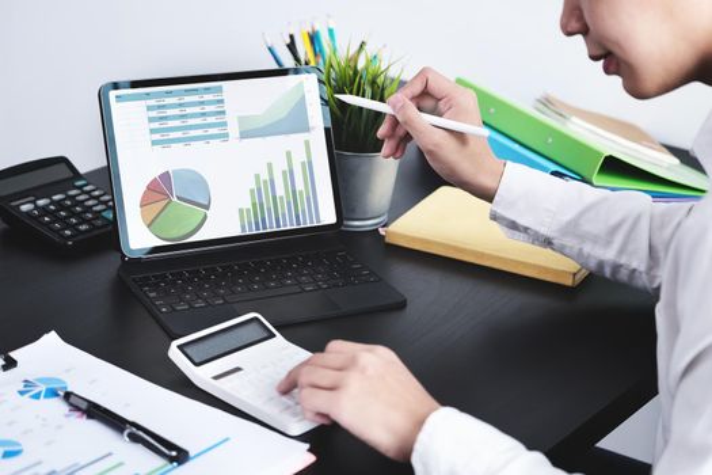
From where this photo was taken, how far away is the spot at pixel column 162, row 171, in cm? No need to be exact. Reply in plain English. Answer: 146 cm or so.
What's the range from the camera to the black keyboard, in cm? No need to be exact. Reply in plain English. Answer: Somewhere near 143 cm.
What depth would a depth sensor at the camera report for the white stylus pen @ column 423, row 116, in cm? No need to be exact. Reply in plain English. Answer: Estimated at 147 cm.
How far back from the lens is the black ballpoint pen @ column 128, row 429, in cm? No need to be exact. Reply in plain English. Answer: I'd estimate 118 cm.
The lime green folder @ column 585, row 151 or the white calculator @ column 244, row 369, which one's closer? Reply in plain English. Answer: That's the white calculator.
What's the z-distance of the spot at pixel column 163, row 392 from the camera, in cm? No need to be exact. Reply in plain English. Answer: I'd estimate 125 cm.
